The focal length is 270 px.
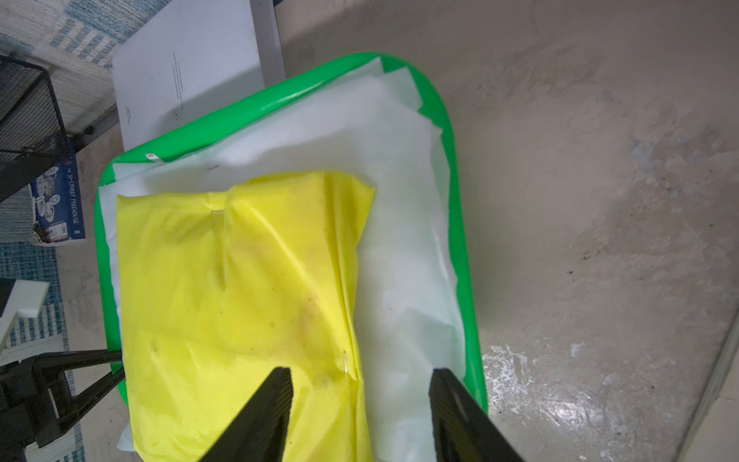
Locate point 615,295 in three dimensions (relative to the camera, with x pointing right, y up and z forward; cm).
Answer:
(18.1, -4.4, 20.5)

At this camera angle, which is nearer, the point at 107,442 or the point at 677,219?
the point at 677,219

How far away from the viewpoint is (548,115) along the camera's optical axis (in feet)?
0.712

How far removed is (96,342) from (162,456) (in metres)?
0.519

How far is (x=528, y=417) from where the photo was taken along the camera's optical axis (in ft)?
0.757

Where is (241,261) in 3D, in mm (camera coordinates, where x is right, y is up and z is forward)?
(-79, -18, 163)

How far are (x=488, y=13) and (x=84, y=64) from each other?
54.9 centimetres

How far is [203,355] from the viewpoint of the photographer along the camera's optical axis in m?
0.177

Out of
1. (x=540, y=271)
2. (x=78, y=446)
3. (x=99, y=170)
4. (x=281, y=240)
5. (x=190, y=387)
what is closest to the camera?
(x=281, y=240)

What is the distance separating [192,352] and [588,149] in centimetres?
31.6

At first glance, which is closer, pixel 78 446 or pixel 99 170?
pixel 99 170

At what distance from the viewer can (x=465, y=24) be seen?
0.237 meters

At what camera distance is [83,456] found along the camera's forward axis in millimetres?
618

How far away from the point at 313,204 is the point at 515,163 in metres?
0.174

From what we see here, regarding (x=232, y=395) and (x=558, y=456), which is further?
(x=558, y=456)

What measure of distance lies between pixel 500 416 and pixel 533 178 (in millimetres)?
192

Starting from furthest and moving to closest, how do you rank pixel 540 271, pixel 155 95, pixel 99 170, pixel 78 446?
pixel 78 446 > pixel 99 170 > pixel 155 95 > pixel 540 271

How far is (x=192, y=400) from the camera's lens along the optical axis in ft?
0.596

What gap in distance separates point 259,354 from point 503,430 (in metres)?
0.219

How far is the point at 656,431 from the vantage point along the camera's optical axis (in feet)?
0.655

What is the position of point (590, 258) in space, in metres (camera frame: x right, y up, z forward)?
(0.167, -0.020, 0.210)

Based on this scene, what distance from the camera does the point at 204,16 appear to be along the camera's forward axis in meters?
0.301

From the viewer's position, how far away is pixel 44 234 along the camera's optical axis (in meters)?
0.534
